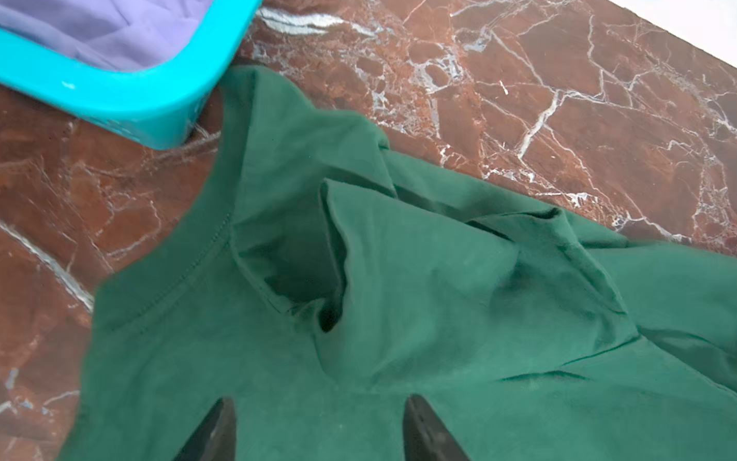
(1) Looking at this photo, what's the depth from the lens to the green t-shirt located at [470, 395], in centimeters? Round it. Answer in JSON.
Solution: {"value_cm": 22}
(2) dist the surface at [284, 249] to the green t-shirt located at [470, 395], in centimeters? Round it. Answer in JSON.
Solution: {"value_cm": 14}
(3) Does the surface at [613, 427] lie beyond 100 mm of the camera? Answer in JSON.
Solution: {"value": true}
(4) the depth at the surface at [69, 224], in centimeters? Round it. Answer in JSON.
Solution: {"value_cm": 16}
